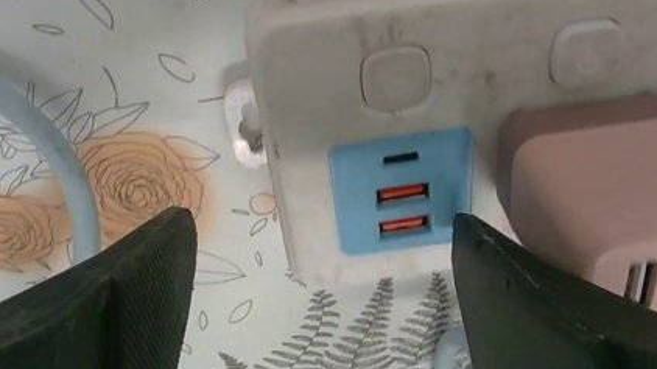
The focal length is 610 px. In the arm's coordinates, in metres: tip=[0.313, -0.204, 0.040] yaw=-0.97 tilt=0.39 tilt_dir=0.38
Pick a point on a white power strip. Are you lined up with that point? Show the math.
White power strip: pixel (483, 35)
Where the gripper would land: (320, 218)
Gap right in the image ≈ 0.034 m
Gap up in the image ≈ 0.047 m
Image right, in the arm's axes = (cos(yaw), sin(yaw)) = (cos(-0.97), sin(-0.97)) = (0.565, -0.825)
Image up, in the arm's axes = (-sin(yaw), cos(yaw)) = (0.825, 0.565)
Move = gap right × image right + gap up × image up = 0.034 × (0.565, -0.825) + 0.047 × (0.825, 0.565) = (0.058, -0.001) m
New position = tip + move = (0.313, -0.204) + (0.058, -0.001) = (0.371, -0.205) m
Length of the move = √(0.058² + (-0.001)²) = 0.058 m
Lined up (within 0.02 m)? 0.058 ≥ 0.02, so no
